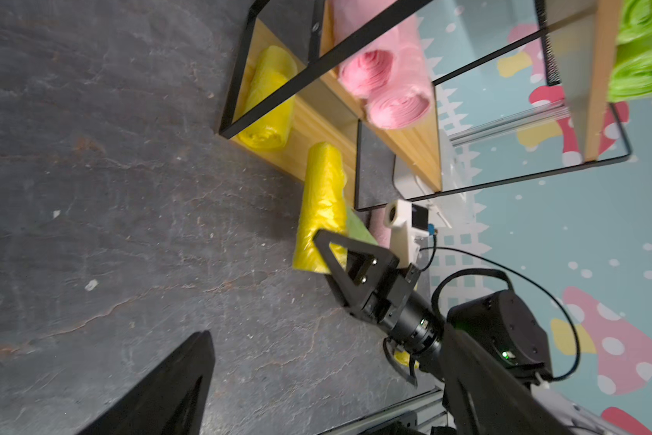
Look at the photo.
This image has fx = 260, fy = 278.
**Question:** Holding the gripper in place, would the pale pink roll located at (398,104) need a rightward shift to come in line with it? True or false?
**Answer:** false

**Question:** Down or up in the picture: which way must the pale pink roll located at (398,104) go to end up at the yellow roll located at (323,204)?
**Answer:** down

